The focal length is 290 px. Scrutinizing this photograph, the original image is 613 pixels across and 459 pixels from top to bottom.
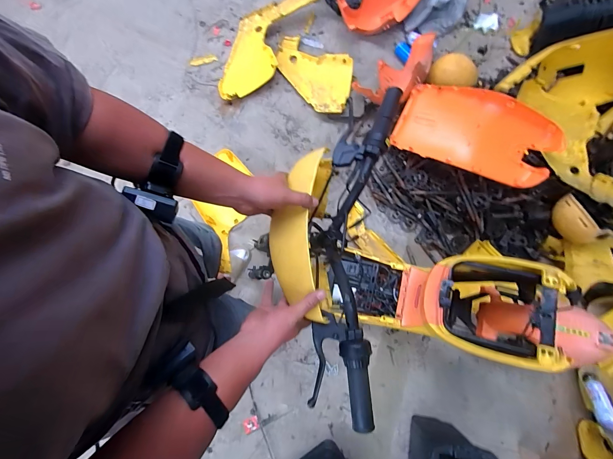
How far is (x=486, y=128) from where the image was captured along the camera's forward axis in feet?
4.016

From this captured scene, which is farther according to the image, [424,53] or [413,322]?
[424,53]

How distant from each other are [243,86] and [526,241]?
5.076ft

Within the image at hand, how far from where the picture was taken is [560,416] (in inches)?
44.20

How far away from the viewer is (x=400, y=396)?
122.6cm

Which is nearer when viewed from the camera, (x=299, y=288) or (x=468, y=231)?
(x=299, y=288)

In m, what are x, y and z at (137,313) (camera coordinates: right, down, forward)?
(-0.168, 0.084, 0.290)

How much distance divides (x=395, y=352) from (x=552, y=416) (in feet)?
1.999

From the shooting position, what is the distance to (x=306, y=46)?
1621mm

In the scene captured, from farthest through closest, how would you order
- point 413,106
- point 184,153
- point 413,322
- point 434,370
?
point 413,106, point 434,370, point 413,322, point 184,153

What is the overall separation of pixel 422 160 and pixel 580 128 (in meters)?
0.665

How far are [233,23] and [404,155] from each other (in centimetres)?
122.9

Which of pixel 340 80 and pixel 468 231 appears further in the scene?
pixel 340 80

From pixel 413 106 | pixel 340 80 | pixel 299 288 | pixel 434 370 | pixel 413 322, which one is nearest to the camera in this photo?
pixel 299 288

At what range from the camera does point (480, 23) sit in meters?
1.626

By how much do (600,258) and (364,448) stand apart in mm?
1209

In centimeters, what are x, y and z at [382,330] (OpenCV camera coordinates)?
(33.0, 43.8, 126.6)

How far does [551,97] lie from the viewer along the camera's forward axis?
1.306 m

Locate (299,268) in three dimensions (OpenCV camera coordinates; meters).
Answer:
(-0.011, 0.065, 0.490)

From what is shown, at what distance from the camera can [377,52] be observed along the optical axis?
160.9 centimetres

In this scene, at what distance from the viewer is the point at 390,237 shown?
138.0 cm

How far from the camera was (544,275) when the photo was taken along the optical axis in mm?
775

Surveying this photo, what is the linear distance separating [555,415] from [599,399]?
0.594ft
